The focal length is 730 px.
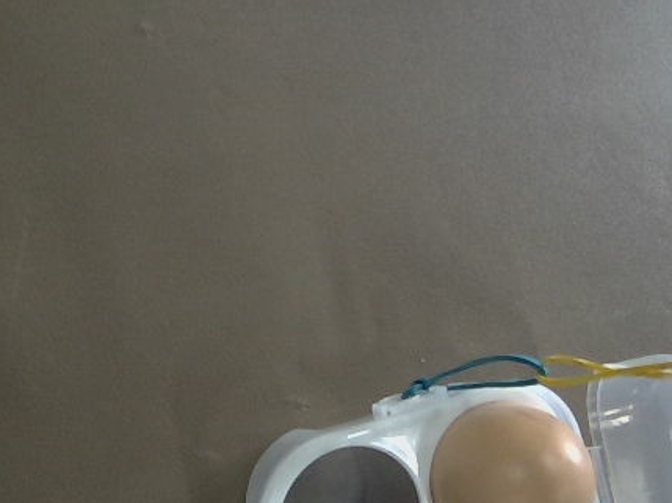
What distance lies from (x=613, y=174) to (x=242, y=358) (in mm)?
158

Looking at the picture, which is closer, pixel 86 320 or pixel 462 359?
pixel 86 320

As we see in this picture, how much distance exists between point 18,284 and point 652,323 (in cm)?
22.1

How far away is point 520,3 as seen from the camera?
10.81 inches

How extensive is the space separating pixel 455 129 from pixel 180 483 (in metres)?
0.149

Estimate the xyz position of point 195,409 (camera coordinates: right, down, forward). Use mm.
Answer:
(-43, 48, 223)

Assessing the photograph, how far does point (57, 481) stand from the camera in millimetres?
210

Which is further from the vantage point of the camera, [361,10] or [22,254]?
[361,10]

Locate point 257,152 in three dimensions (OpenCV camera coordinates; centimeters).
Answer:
(-2.5, -3.2, 23.9)

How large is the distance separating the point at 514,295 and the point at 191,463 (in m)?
0.123

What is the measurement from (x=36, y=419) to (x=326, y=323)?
0.089 meters

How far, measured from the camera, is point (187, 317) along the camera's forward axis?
22.6 centimetres

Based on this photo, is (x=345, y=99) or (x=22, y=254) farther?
(x=345, y=99)

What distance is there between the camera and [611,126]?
0.917 ft

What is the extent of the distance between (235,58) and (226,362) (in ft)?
0.321

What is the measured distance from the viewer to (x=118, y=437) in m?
0.216

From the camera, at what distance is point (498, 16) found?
27.1 centimetres

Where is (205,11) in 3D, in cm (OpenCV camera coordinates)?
(-4.1, -7.7, 24.0)

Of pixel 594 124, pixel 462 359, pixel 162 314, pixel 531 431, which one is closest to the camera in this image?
pixel 531 431

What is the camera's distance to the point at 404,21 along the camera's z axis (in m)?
0.260

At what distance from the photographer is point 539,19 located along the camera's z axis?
10.88 inches

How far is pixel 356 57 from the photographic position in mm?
253

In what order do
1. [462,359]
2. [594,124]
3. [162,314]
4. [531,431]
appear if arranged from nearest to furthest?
[531,431] < [162,314] < [462,359] < [594,124]
